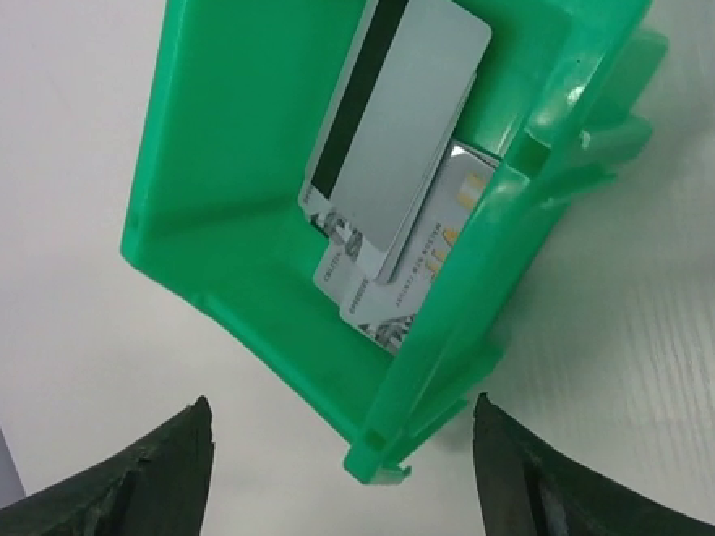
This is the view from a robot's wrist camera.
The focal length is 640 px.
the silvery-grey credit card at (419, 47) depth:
0.21 m
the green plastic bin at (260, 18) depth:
0.19 m
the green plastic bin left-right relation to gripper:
Left
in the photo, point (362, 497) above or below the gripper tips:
Below
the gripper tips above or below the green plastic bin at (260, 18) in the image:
Below
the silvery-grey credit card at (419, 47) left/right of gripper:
Right
